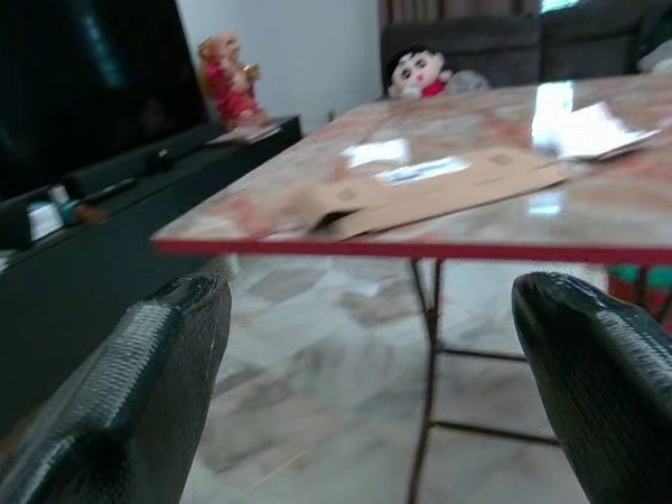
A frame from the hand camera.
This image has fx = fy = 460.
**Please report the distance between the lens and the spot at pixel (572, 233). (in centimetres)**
36.9 cm.

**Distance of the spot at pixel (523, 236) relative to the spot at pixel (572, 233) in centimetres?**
3.8 cm.

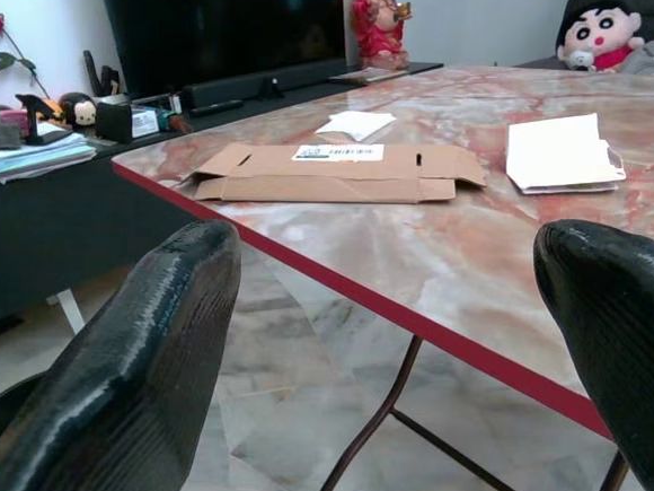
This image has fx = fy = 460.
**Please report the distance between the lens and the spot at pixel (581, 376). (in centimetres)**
9.0 cm.

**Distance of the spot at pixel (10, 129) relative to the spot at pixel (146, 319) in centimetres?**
124.6 cm.

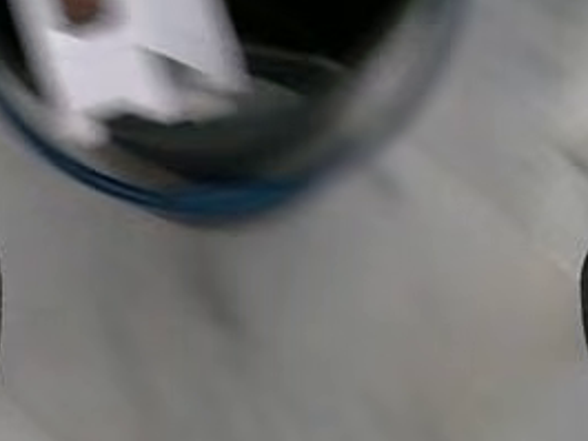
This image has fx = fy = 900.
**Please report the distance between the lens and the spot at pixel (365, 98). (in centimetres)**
52.0 cm.

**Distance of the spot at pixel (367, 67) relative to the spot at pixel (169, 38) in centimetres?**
11.3 cm.

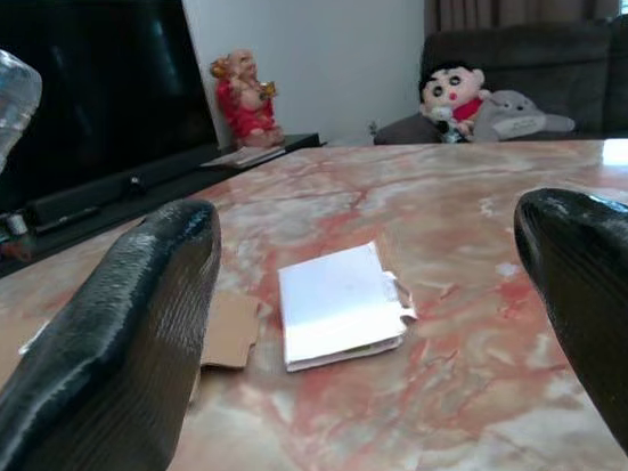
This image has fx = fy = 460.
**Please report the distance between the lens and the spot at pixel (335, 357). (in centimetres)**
32.6 cm.

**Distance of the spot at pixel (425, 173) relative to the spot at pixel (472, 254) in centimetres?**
30.7 cm.

